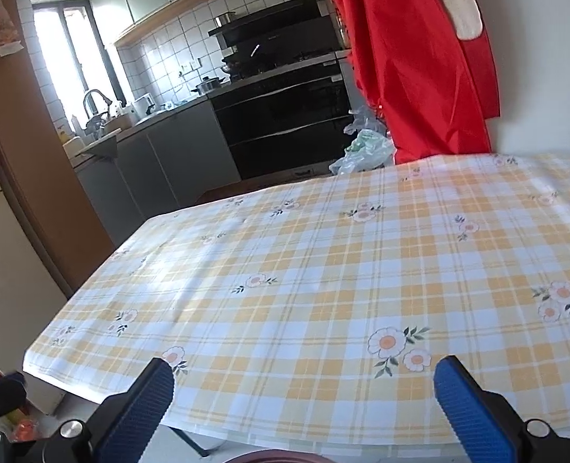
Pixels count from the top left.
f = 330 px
checkered table (x, y): (x=358, y=276)
distance camera to the surface at (x=554, y=123): 20.1 inches
measured depth of the surface at (x=393, y=328): 12.4 inches
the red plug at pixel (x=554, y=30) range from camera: no red plug in this image
